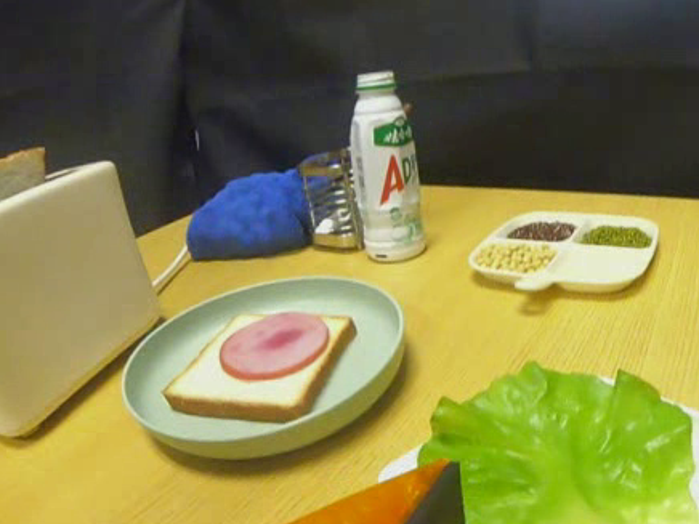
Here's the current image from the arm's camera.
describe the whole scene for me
A light wooden table is set with a pale green plate holding a slice of bread topped with a round pink slice of meat, with a white toaster to the left and leafy lettuce at the front right. Further back are a blue cloth, a metal grater-like item, a white bottle and a divided white tray of beans. The background is dark.
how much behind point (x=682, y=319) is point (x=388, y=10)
50.0 cm.
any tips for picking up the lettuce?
Grip a leaf edge gently, don't crush it.
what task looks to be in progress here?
It looks like a sandwich is being put together.
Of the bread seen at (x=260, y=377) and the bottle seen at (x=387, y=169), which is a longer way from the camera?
The bottle.
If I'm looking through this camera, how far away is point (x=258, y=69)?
105.8 cm.
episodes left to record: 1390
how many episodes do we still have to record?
There are 1390 episodes left to record.
